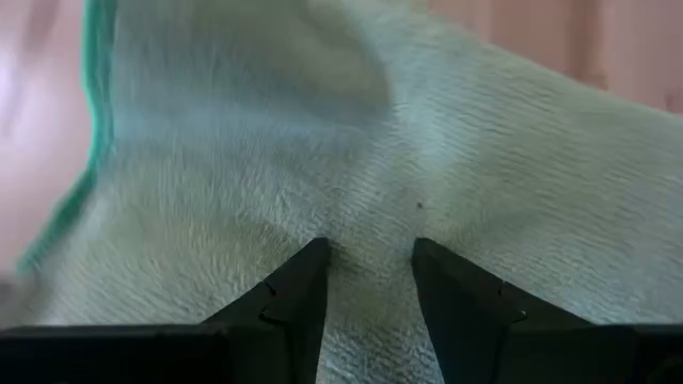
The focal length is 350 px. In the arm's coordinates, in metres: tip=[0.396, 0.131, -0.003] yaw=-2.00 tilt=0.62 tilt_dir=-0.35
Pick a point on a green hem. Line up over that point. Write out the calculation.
Green hem: pixel (44, 241)
Spot straight below the gripper: (375, 256)
Offset right in the picture ≈ -0.116 m
Offset up in the picture ≈ 0.005 m
Picture right, in the arm's axes = (cos(yaw), sin(yaw)) = (cos(-2.00), sin(-2.00)) = (-0.416, -0.909)
Picture up, in the arm's axes = (-sin(yaw), cos(yaw)) = (0.909, -0.416)
Move = offset right × picture right + offset up × picture up = -0.116 × (-0.416, -0.909) + 0.005 × (0.909, -0.416) = (0.053, 0.103) m
Goal = tip + move = (0.396, 0.131) + (0.053, 0.103) = (0.449, 0.234) m
Length of the move = √(0.053² + 0.103²) = 0.116 m
Lined up to begin with (within 0.02 m)? 0.116 ≥ 0.02, so no
